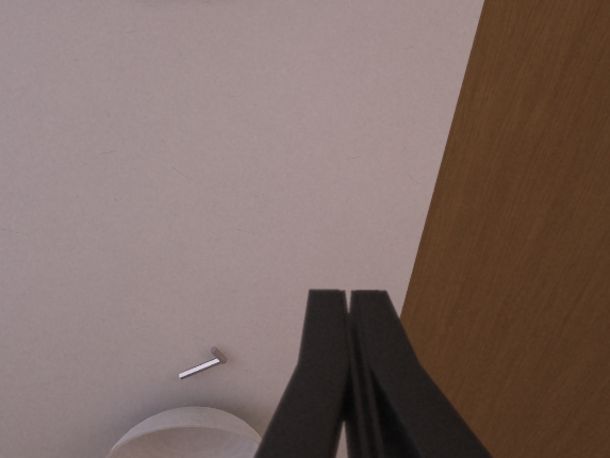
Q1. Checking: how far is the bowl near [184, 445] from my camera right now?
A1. 452 mm

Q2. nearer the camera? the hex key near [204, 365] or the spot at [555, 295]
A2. the hex key near [204, 365]

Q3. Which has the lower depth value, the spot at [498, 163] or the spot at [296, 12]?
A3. the spot at [296, 12]

